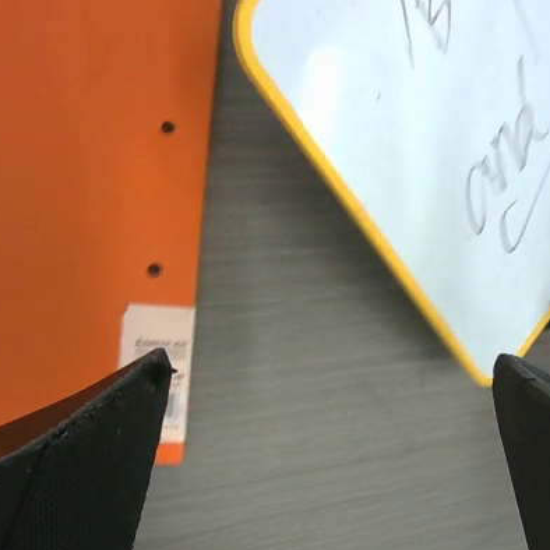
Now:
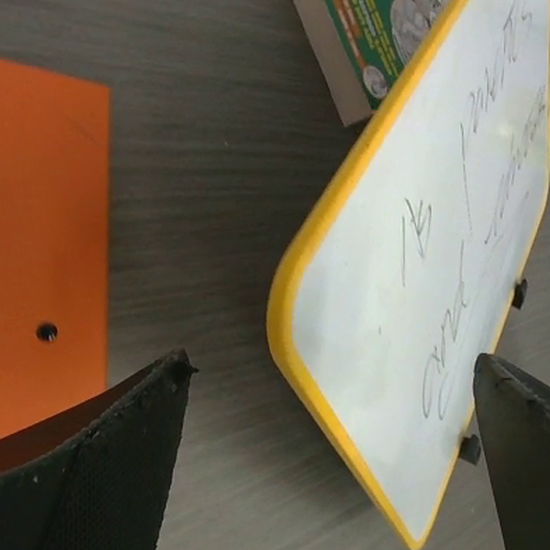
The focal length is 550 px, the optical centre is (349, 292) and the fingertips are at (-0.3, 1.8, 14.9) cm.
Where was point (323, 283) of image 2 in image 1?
[288, 19]
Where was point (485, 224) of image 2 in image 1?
out of view
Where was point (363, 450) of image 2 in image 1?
[372, 212]
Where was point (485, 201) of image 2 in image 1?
out of view
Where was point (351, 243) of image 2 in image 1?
out of view
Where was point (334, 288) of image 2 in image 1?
[303, 29]
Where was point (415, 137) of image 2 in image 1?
out of view
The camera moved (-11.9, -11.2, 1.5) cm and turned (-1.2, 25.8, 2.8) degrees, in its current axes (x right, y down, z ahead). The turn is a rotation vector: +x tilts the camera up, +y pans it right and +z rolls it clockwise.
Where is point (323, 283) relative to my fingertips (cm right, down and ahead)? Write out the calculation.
In image 1: (288, 19)
Lens distortion: small
Without the rotation = (288, 19) rotated by (1.2, -25.8, -2.8) degrees = (-17, -36)
Disparity in x = -17 - 323 = -340 px
Pixels from centre = -17 - 349 = -366 px
Depth = (focal length * move right - pixels from centre * move ahead) / disparity = (550 * (-11.9) - (-366) * 1.5) / (-340) = (-6545 - (-549)) / (-340) = -5996 / (-340) = 17.6 cm
Right of the camera = (x - centre x) * depth / focal length = (323 - 349) * 17.6 / 550 = -0.8 cm
Down from the camera = (y - centre y) * depth / focal length = (283 - 292) * 17.6 / 550 = -0.3 cm
Offset = (right, down, depth) - fingertips = (-0.8, -0.3, 17.6) - (-0.3, 1.8, 14.9) = (-0.5, -2.1, 2.7) cm
Between the fingers? no
